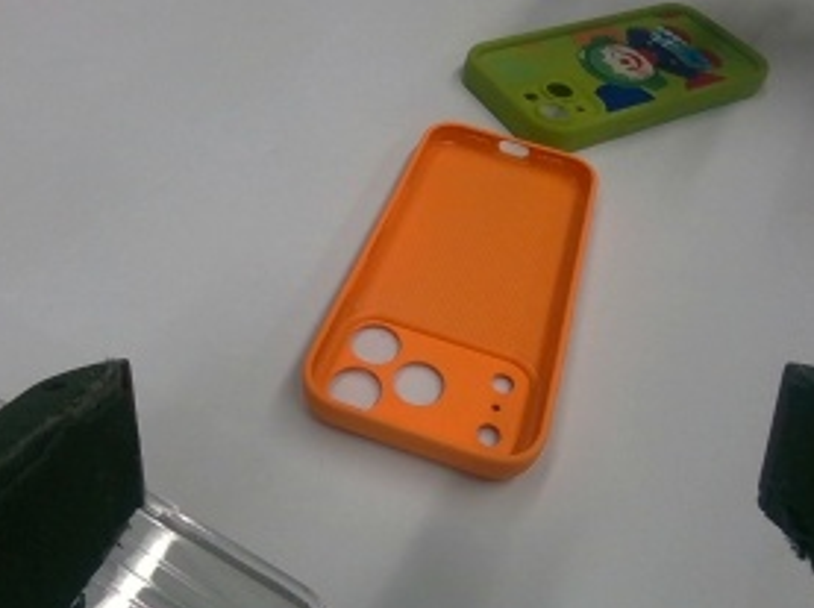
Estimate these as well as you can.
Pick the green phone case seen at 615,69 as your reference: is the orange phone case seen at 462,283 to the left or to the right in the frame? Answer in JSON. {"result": "left"}
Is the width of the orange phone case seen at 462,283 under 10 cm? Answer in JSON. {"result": true}
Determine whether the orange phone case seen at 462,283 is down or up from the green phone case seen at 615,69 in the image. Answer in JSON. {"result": "down"}
